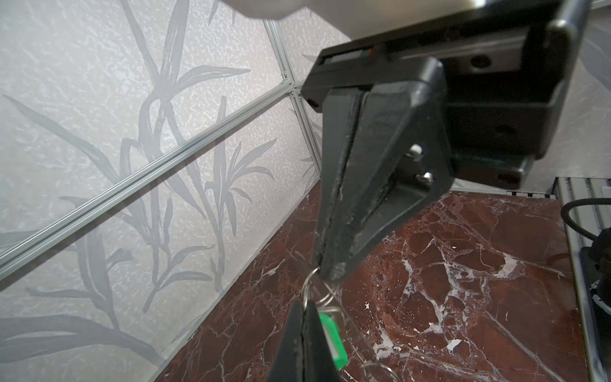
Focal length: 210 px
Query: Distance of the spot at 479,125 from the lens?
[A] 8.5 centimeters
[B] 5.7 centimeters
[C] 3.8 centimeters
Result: [A]
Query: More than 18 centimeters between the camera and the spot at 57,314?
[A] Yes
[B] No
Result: [A]
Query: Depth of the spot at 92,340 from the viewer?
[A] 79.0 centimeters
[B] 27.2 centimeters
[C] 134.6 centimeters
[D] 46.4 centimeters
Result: [D]
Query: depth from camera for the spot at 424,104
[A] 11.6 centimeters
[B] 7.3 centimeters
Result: [B]
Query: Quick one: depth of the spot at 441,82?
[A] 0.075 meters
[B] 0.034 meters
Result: [A]
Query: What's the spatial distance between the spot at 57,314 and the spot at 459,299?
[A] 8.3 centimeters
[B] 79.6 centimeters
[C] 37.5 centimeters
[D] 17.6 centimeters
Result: [B]
